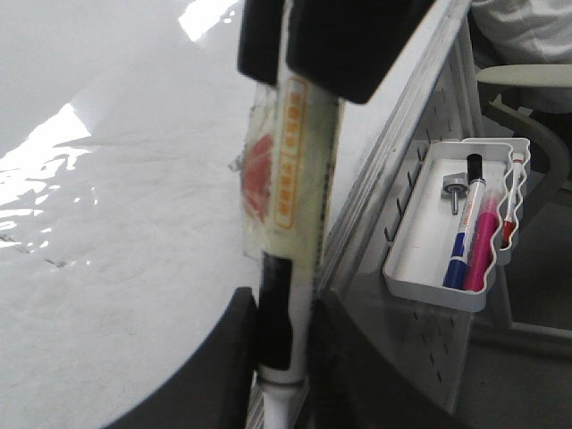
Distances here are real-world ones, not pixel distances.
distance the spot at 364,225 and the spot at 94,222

Around 0.134 m, point to point.

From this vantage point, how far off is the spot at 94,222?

Estimated at 0.194 m.

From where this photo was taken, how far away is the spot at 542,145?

It's roughly 0.808 m from the lens.

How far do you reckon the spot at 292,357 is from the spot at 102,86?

The distance is about 0.193 m.

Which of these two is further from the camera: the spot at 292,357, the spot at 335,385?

The farther one is the spot at 292,357.

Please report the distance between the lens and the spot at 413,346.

0.479 m, roughly.

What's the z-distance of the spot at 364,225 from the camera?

Depth: 0.238 m.

